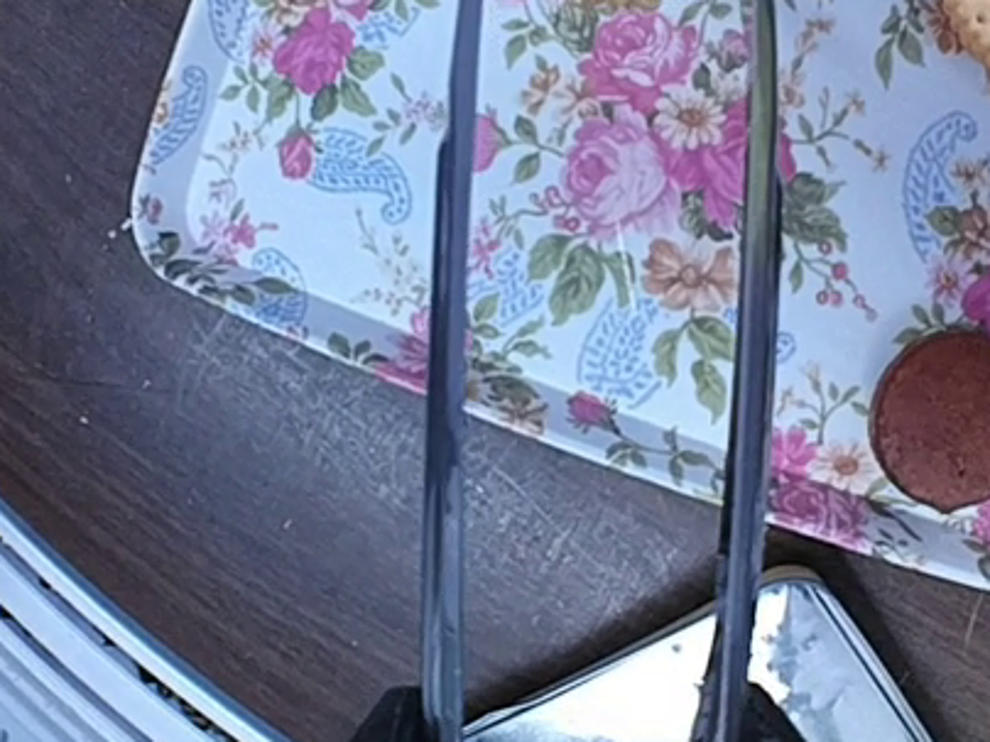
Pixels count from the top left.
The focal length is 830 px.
If the goal is to get the dark red cookie farther from the photo's vertical midline, should I tap its right or left side?
[A] right
[B] left
B
Sorting detections by x descending, would the dark red cookie come before or after an object sitting exactly at the image centre?
[A] after
[B] before
B
